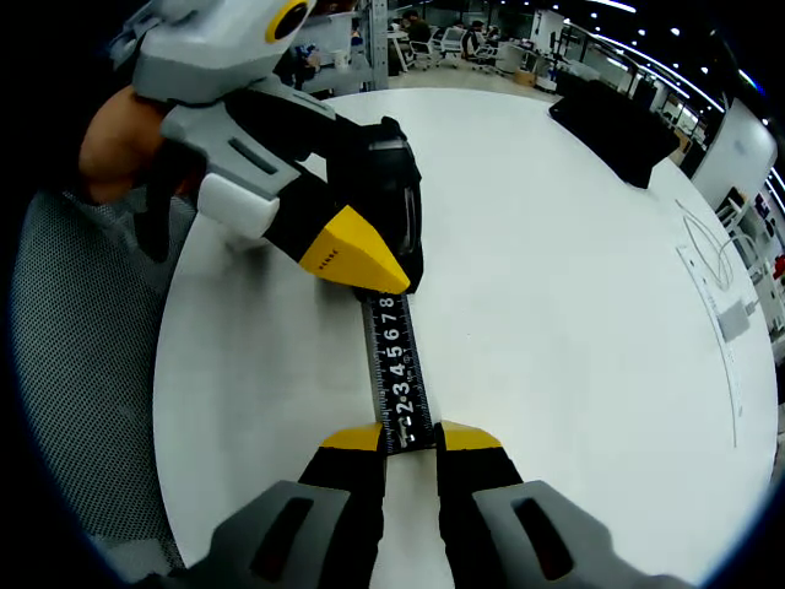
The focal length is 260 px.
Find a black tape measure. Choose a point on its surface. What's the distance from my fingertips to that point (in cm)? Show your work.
Where the fingertips would meet: pixel (409, 420), depth ≈ 12.5 cm
Black tape measure: pixel (396, 374), depth ≈ 12.8 cm
Forward = object depth - fingertip depth = 12.8 - 12.5 = 0.3 cm
Right of the fingertips ≈ -0.7 cm
Down from the fingertips ≈ -2.5 cm
Total distance = √(forward² + right² + down²) = √(0.3² + (-0.7)² + (-2.5)²) = 2.6 cm
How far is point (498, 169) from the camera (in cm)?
23.2
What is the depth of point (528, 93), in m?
2.10
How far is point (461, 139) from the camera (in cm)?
26.3
